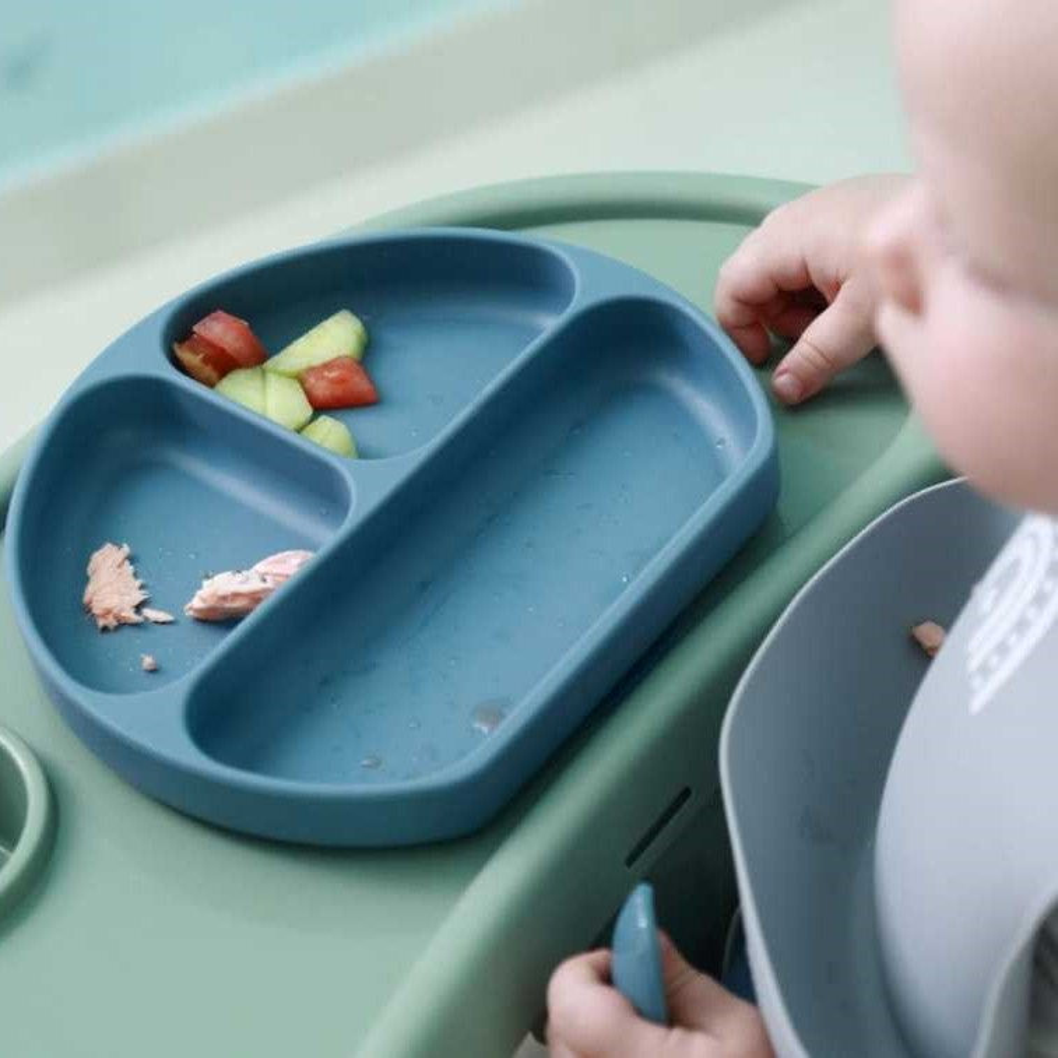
Input: Planning a pinch grasp on the red tomato piece at (338,385): how wide is it?
Output: 1.4 centimeters
Input: Ranking the blue spoon handle and the red tomato piece at (338,385) by distance from the camera, which comes out farther?
Output: The red tomato piece
Input: Depth of the green cucumber piece at (322,345) from the viewer?
Output: 76.2 centimeters
